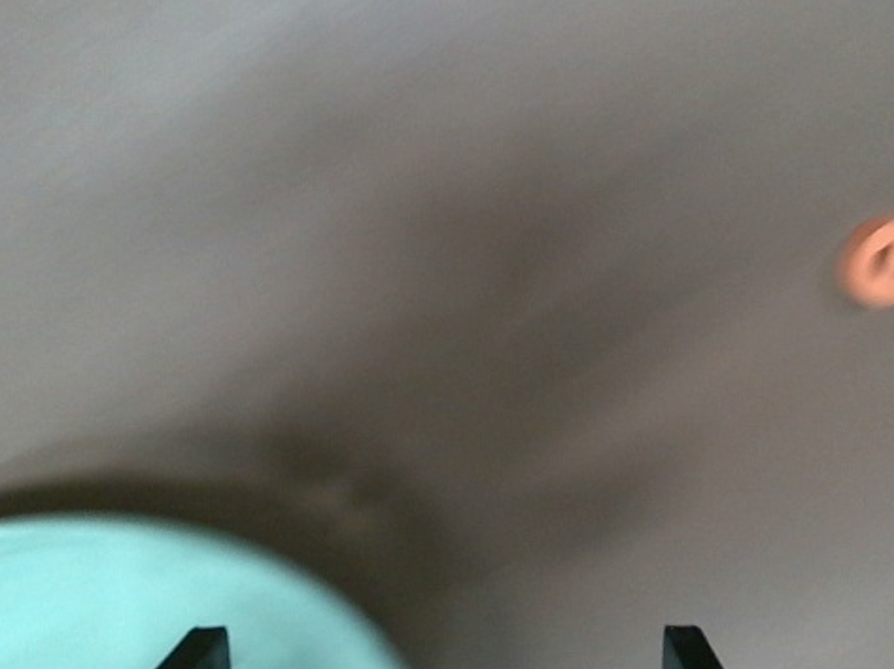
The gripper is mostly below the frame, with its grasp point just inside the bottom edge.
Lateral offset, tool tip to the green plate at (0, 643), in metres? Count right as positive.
-0.130
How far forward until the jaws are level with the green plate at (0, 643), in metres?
0.040
